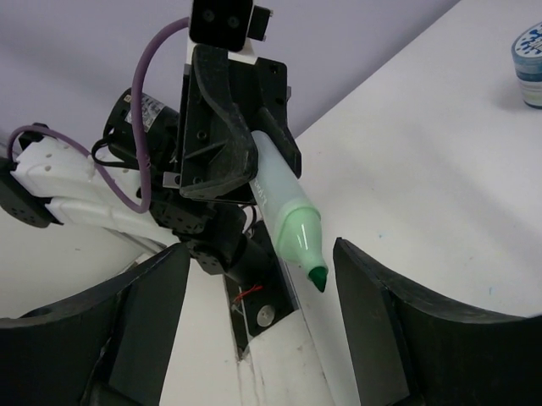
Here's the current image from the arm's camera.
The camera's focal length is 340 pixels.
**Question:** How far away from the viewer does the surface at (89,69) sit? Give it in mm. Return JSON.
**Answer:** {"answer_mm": 555}

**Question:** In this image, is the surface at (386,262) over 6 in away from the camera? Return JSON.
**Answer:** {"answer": true}

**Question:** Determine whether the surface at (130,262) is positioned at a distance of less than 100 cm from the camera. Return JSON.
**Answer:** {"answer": true}

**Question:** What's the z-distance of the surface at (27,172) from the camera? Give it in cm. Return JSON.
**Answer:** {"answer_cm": 38.0}

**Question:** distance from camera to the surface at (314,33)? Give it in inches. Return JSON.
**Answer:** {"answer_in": 23.8}

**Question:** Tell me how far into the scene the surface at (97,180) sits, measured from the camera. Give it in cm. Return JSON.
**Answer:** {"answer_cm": 37.2}

